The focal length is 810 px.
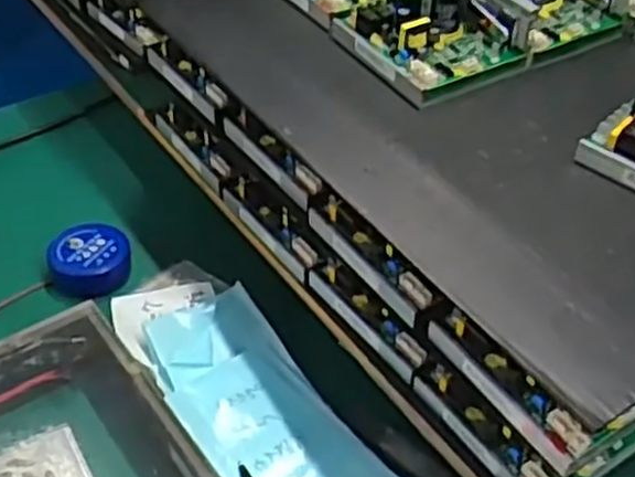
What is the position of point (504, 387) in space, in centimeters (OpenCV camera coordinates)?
(10.2, 8.1, 44.2)

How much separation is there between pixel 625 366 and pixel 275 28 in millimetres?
358

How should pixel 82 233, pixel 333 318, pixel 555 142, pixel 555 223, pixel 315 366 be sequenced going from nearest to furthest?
pixel 555 223 → pixel 555 142 → pixel 333 318 → pixel 315 366 → pixel 82 233

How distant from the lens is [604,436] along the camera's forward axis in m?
0.424

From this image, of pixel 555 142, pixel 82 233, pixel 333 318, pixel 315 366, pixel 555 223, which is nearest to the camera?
pixel 555 223

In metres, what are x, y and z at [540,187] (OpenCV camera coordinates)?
(0.134, -0.031, 0.488)

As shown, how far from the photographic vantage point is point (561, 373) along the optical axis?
393mm

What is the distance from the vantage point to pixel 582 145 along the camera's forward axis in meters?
0.500

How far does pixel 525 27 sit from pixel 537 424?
0.275m

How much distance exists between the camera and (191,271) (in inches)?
27.06

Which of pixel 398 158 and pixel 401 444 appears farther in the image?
pixel 401 444

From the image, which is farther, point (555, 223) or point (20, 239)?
point (20, 239)

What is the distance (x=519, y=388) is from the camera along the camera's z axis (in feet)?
1.431

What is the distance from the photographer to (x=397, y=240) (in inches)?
18.15

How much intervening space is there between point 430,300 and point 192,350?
0.220 meters

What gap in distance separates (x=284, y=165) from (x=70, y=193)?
0.970 ft

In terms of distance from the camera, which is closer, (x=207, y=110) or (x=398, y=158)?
(x=398, y=158)

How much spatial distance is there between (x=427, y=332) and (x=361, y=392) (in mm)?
150

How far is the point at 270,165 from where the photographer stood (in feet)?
1.897

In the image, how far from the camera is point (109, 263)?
26.60 inches

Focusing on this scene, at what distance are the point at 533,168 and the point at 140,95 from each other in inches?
16.07

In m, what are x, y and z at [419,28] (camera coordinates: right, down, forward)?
(0.070, -0.145, 0.560)

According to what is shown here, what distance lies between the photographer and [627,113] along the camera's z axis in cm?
50.7
